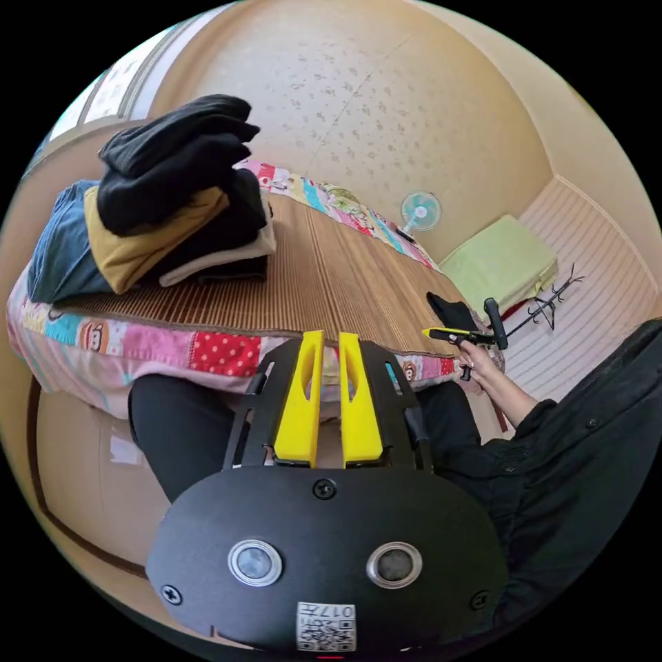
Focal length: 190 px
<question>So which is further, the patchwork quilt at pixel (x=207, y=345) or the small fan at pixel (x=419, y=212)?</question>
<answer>The small fan</answer>
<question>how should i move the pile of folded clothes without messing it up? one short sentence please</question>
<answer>support it from underneath with both hands and keep it level.</answer>
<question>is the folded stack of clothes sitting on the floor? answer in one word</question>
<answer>no</answer>
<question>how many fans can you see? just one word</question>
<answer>one</answer>
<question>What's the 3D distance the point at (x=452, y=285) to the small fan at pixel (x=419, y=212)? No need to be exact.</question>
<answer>Around 73 cm</answer>
